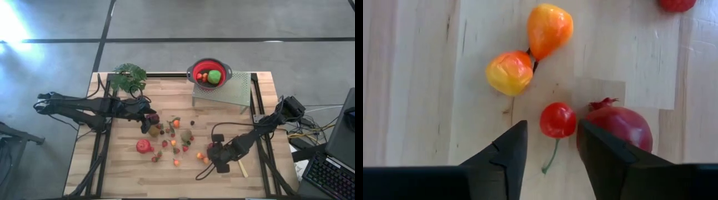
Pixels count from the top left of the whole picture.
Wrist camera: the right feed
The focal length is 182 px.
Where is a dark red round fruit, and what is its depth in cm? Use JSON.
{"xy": [619, 127], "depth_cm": 10.4}
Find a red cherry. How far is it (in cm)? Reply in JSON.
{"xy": [558, 120], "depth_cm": 12.0}
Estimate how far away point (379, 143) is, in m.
0.129
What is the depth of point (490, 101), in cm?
13.5
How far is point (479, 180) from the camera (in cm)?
4.2
